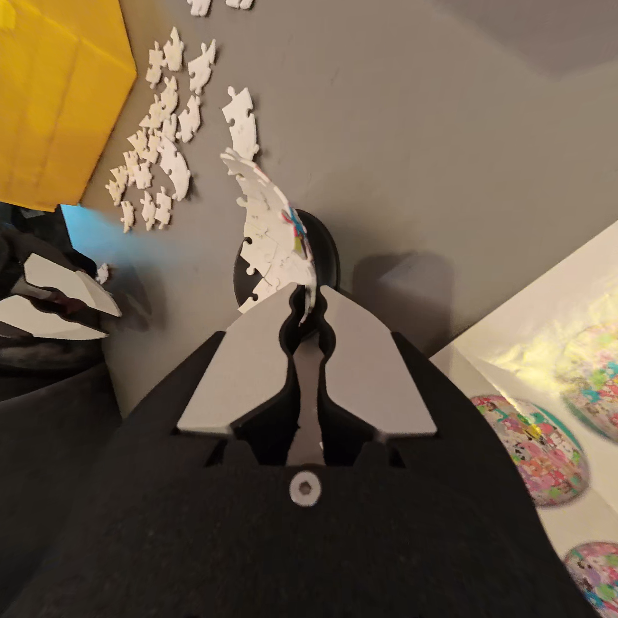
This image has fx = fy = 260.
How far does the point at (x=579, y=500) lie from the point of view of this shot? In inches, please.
around 3.8 inches
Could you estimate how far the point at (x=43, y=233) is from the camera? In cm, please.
around 175.0 centimetres
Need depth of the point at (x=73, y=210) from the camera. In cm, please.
around 45.2 centimetres
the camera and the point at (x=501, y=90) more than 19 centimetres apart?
no
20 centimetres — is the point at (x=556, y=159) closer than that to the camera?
yes
